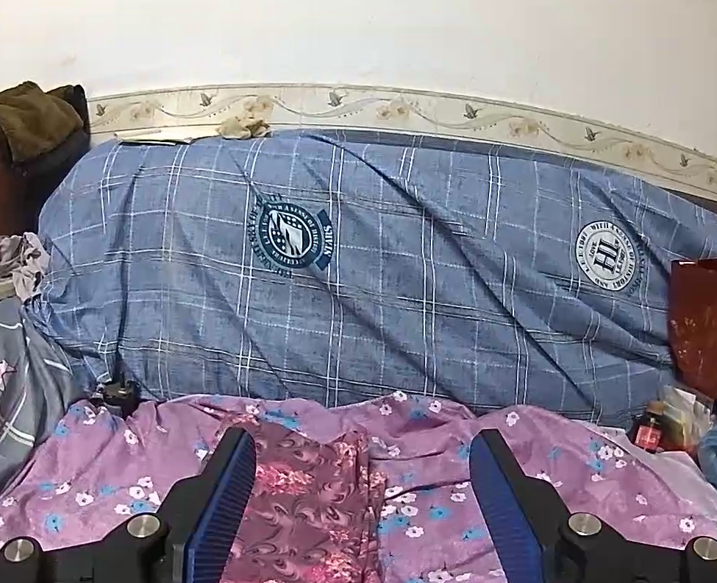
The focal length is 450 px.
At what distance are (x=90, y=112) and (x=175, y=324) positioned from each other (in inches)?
26.79

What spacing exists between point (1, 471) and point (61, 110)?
2.719ft

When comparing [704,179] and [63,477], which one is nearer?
[63,477]

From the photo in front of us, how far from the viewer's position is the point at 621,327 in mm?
687

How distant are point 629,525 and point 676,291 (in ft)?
1.462

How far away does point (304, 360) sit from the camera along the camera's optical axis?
70.1 cm

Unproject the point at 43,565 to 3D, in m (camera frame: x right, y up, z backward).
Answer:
(-0.063, -0.053, -0.061)

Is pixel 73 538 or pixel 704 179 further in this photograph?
pixel 704 179

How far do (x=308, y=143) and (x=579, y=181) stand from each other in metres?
0.497

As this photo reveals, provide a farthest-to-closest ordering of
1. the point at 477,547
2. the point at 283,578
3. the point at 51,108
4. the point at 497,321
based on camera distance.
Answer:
the point at 51,108 → the point at 497,321 → the point at 477,547 → the point at 283,578

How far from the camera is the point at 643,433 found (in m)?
0.635

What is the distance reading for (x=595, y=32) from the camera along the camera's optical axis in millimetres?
856

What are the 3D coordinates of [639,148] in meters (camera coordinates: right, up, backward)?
(0.684, 0.358, -0.913)

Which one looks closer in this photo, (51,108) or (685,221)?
(685,221)

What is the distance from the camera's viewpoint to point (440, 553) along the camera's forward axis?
1.333 feet

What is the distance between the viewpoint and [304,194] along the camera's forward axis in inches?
28.71

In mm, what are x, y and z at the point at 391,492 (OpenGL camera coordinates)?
(41, -247, -517)

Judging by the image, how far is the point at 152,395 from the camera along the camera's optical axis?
70.1 centimetres

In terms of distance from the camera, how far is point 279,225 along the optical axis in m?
0.723

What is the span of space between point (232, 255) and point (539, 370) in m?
0.534

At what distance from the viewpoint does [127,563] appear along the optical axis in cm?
6.5

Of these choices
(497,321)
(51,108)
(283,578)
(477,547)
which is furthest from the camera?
(51,108)

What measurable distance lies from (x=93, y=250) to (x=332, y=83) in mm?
606
